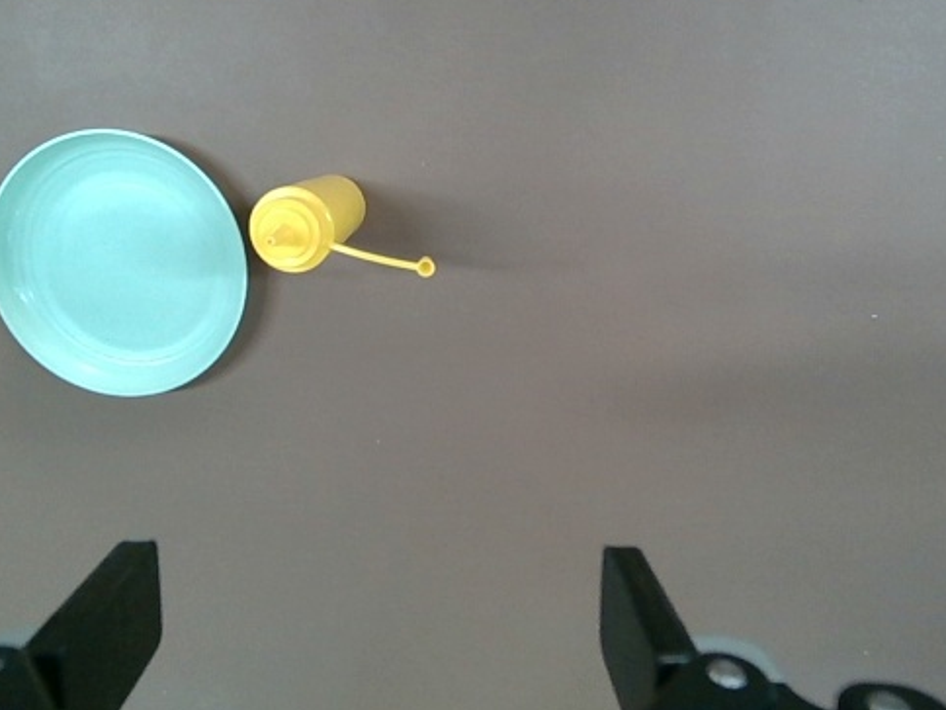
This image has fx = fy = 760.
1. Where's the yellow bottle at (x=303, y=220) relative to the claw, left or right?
left
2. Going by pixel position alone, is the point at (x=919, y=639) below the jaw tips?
yes
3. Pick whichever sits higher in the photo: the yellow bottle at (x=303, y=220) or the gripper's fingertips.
the yellow bottle at (x=303, y=220)
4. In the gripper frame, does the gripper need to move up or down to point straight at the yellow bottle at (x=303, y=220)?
up
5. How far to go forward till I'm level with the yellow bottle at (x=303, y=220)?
~255 mm
